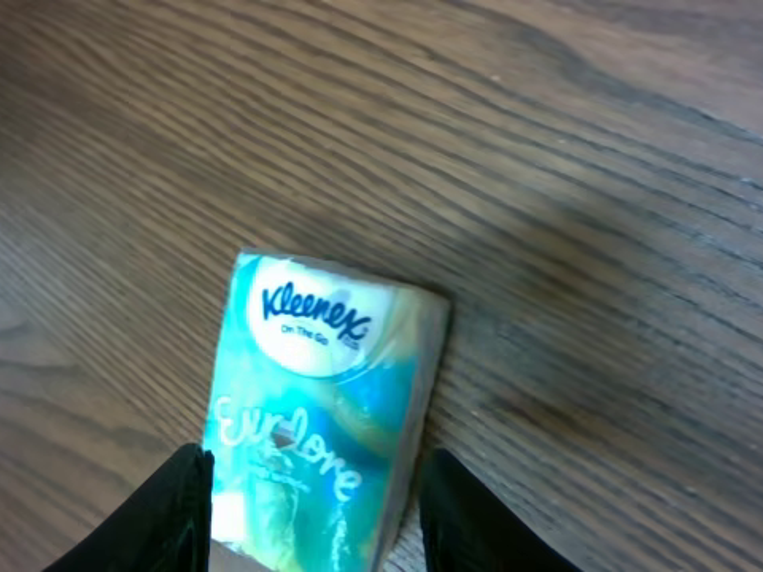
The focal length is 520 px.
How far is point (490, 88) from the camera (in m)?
0.130
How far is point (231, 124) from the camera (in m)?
0.164
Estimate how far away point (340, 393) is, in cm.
11.5
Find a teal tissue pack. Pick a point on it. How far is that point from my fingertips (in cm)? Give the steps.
Where the fingertips would meet: pixel (326, 472), depth ≈ 9.5 cm
Teal tissue pack: pixel (334, 331), depth ≈ 11.6 cm
Ahead = object depth - fingertip depth = 11.6 - 9.5 = 2.1 cm
Right of the fingertips ≈ 0.2 cm
Down from the fingertips ≈ -2.4 cm
Straight-line distance = sqrt(ahead^2 + right^2 + down^2) = sqrt(2.1^2 + 0.2^2 + (-2.4)^2) = 3.2 cm
